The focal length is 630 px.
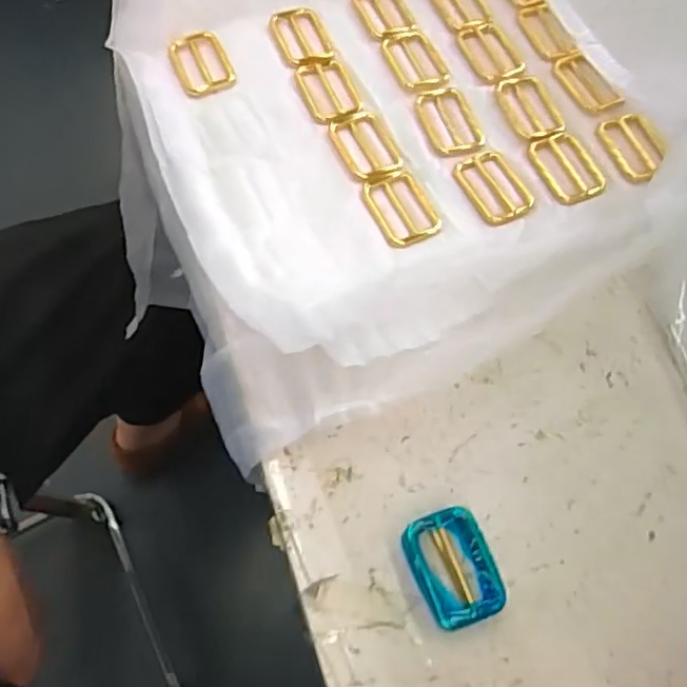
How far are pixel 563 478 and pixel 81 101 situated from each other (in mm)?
2096

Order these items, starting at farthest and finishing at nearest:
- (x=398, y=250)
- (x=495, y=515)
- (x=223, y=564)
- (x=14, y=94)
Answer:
1. (x=14, y=94)
2. (x=223, y=564)
3. (x=398, y=250)
4. (x=495, y=515)

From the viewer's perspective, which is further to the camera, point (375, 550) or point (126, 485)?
point (126, 485)

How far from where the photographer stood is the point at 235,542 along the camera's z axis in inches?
38.98

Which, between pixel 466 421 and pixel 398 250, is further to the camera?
pixel 398 250

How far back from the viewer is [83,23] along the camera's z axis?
5.746 ft

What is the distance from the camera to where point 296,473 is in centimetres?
28.2

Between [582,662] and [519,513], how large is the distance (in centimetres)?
6.1

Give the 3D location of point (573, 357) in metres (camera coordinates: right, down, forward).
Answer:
(0.112, 0.007, 0.309)

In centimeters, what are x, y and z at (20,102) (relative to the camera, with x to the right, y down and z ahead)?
(-101.6, -75.8, 199.5)

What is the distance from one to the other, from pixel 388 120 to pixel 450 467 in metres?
0.20

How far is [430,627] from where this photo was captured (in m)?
0.26

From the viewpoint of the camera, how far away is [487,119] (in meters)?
0.36

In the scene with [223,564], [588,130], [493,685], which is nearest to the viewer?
[493,685]

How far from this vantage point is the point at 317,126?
36.0cm

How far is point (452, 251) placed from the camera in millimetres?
324

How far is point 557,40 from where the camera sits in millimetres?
386

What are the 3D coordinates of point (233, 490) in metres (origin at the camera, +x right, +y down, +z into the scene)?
(-0.174, 0.232, 1.000)

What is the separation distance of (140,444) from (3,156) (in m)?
1.64

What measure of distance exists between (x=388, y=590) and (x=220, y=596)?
2.599 ft

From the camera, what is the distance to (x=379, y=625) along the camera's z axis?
0.26 m

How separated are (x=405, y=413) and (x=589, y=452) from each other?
0.09 metres
